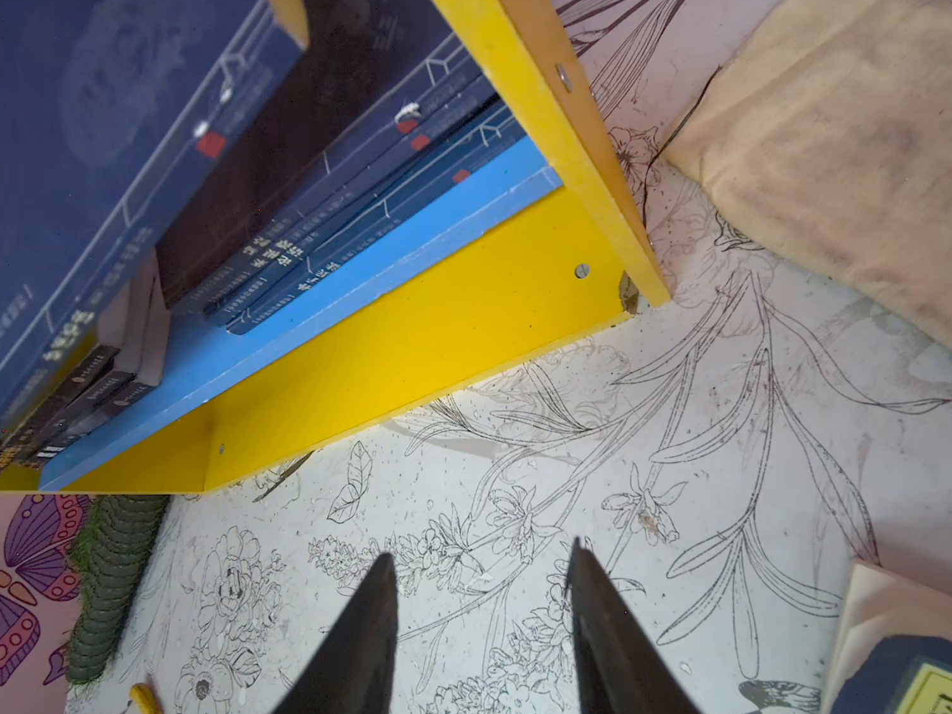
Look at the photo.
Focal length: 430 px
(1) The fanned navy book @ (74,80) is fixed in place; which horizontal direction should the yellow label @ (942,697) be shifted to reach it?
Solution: Left.
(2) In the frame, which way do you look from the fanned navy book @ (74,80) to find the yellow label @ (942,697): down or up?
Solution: Down.
